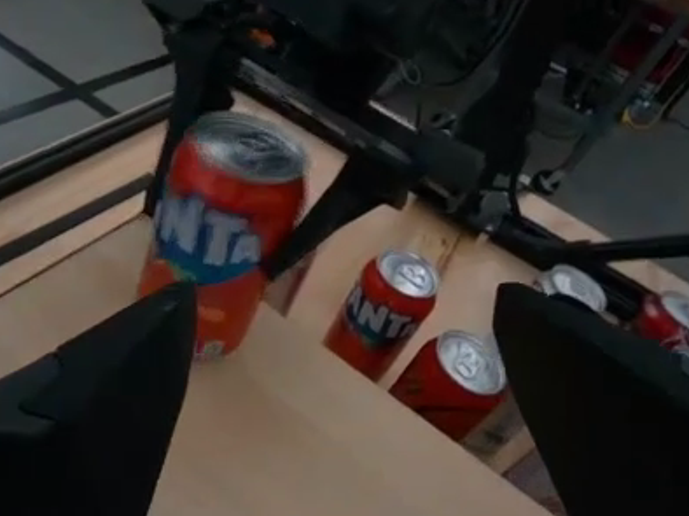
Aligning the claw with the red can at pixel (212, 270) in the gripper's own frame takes 0.048 m to the left and 0.053 m down.
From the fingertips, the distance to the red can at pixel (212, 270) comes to 0.146 m.
